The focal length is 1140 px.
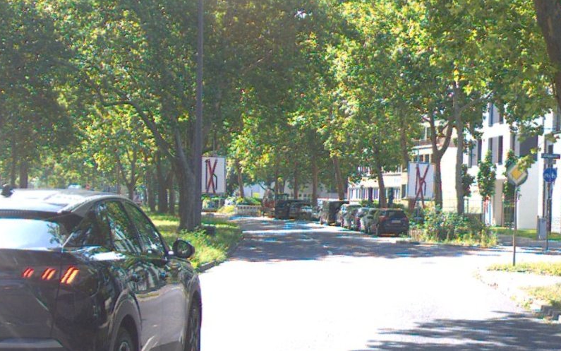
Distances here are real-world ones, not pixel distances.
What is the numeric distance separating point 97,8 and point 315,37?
961 cm

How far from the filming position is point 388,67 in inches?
2387

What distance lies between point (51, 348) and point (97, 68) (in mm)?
47251

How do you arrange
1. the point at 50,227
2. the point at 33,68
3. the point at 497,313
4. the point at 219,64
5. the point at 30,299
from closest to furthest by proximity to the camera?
the point at 30,299 < the point at 50,227 < the point at 497,313 < the point at 219,64 < the point at 33,68

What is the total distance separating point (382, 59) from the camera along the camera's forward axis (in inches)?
2448

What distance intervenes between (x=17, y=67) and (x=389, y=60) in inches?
822

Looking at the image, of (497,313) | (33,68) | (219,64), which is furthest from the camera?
(33,68)

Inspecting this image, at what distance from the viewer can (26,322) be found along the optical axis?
667 cm

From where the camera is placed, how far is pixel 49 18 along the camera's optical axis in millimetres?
51273

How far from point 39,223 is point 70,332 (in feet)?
2.68

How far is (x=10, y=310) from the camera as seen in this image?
6560mm

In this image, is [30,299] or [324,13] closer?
[30,299]

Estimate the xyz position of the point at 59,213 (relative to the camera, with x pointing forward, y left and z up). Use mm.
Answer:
(7330, 1352, -230)

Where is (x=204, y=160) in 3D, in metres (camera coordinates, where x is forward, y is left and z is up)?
(51.19, 3.30, 0.62)

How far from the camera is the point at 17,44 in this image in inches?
2007

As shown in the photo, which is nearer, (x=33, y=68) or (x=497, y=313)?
(x=497, y=313)

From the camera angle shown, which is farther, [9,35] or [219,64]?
[9,35]

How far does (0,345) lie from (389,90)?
59379 mm

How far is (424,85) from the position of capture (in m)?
58.6

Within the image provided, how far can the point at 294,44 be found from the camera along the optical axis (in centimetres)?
4979

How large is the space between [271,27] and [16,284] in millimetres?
48522

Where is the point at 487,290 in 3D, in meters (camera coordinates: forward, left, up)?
(22.42, -4.13, -2.19)

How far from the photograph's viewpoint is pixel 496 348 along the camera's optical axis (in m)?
13.0
